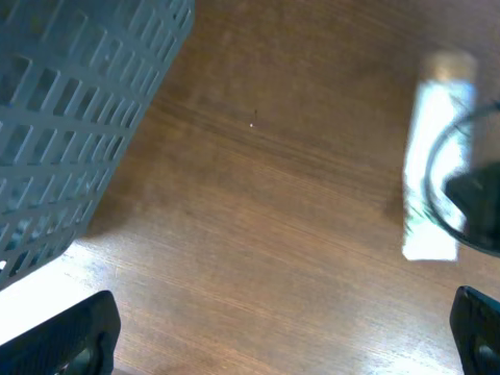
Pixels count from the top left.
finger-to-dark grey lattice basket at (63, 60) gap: 0.200 meters.
